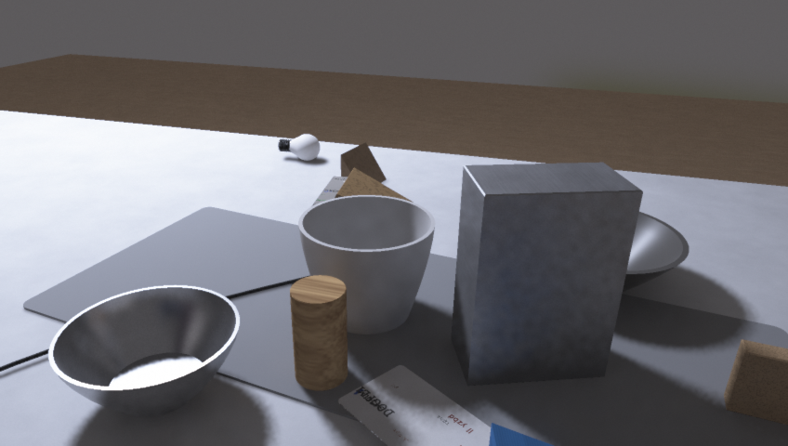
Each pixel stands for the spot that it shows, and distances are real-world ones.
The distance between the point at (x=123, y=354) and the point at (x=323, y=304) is 0.143 meters.
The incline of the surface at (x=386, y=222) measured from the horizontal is 81°.
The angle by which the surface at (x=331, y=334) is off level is 90°.
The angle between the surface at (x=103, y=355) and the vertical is 36°.
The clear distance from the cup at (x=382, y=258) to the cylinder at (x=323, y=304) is 0.017 meters.
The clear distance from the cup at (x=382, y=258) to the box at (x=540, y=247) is 0.023 meters.
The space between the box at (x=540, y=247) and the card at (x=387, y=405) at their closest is 0.017 meters.
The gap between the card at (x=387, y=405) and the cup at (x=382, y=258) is 0.038 meters.
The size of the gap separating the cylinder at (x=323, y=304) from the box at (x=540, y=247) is 0.075 meters.
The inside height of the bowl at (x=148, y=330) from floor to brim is 0.037 meters.
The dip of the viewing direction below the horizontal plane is 25°.
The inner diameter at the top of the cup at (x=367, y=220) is 0.092 meters.
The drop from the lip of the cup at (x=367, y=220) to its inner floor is 0.073 meters.
